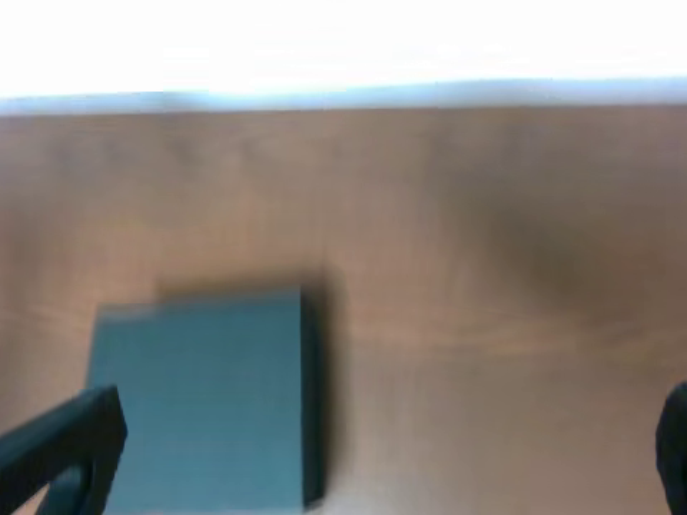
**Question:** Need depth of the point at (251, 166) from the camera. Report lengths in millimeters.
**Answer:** The camera sees the point at (251, 166) at a depth of 601 mm.

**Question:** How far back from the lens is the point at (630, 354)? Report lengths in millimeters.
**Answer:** The estimated depth of the point at (630, 354) from the camera is 439 mm.

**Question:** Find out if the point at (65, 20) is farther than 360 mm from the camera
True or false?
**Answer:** true

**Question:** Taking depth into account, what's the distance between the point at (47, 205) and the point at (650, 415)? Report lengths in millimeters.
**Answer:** From the point at (47, 205) to the point at (650, 415) it is 741 mm.

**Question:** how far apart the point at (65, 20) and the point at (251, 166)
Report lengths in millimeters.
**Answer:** As the crow flies, the point at (65, 20) to the point at (251, 166) is 287 mm.

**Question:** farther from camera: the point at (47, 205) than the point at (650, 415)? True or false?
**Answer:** true

